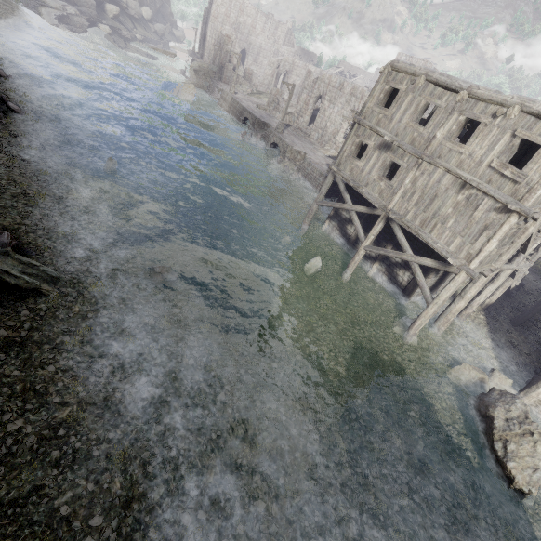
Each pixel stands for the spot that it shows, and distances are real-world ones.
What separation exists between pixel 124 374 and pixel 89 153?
16.7 meters

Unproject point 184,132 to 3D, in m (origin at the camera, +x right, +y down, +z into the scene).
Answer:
(-8.47, -13.60, 28.94)

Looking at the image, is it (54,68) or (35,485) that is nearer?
(35,485)

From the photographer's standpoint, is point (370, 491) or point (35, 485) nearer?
point (35, 485)

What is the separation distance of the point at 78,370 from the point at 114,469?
285cm

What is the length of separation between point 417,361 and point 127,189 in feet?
59.5

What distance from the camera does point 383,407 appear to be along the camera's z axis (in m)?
11.3

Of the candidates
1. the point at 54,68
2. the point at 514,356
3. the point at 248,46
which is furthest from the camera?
the point at 248,46

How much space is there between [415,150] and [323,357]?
33.9 feet

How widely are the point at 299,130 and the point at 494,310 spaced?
92.7 feet

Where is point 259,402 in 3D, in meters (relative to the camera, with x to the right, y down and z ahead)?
(-0.36, 4.32, 9.80)

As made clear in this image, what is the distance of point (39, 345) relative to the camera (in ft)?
27.0

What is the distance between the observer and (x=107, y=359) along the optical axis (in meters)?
8.86

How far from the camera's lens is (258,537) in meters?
7.09

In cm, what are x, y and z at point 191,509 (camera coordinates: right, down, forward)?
(-183, 554, 697)

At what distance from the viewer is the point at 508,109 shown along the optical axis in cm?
1100

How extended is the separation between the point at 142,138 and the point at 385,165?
65.2 ft

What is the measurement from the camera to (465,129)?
2038cm

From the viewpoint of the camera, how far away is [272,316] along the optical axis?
13.3 metres

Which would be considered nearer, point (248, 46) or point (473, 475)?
point (473, 475)

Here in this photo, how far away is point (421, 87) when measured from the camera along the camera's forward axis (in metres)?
13.6

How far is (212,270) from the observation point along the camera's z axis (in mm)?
14388

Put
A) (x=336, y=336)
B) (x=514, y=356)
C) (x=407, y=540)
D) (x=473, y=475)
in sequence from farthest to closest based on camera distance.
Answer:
(x=514, y=356) > (x=336, y=336) > (x=473, y=475) > (x=407, y=540)
